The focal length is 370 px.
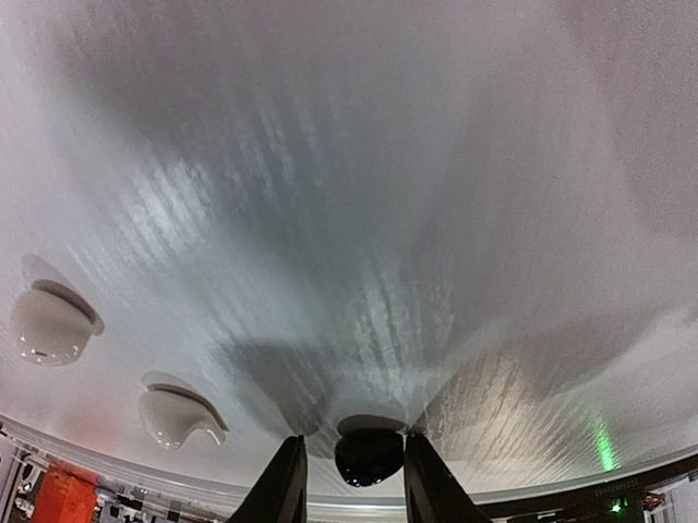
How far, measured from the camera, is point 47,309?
0.05 metres

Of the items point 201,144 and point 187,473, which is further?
point 187,473

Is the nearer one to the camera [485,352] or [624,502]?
[485,352]

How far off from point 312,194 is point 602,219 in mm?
36

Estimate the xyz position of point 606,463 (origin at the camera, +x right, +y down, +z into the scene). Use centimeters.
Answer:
(12.4, 9.8, 13.1)

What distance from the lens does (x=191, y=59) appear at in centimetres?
3.0

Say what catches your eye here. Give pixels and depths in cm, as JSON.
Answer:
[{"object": "black earbud", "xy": [369, 455], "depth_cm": 8.4}]

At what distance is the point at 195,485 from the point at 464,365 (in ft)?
0.78

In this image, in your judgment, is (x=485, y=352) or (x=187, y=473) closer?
(x=485, y=352)

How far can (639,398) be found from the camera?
0.253 ft

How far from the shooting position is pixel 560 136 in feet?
0.11

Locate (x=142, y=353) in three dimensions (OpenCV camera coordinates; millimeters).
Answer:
(-46, 21, 72)

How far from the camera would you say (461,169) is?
0.04m

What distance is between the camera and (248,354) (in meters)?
0.07

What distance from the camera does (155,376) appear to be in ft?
0.26

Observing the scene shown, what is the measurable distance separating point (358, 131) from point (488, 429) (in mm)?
87

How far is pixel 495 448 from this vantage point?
0.10 metres

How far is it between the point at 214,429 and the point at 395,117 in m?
0.10
